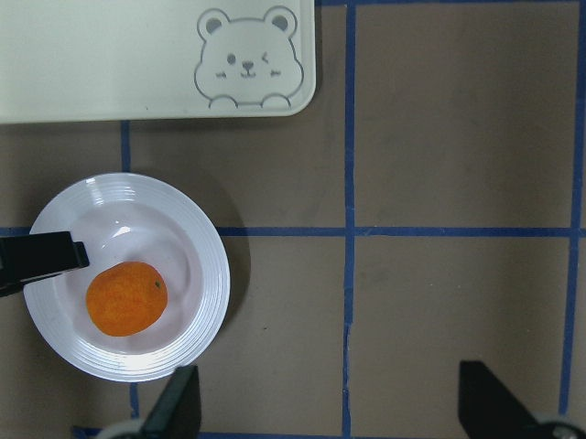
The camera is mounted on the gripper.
Out of the round plate at (126, 217) and the orange at (126, 294), the one positioned closer to the gripper's fingertips is the orange.
Toward the tray at (82, 59), the orange at (126, 294) must move in the image in this vertical direction: up.
To come in line with the gripper, the tray at (82, 59) has to travel across the image to the right.
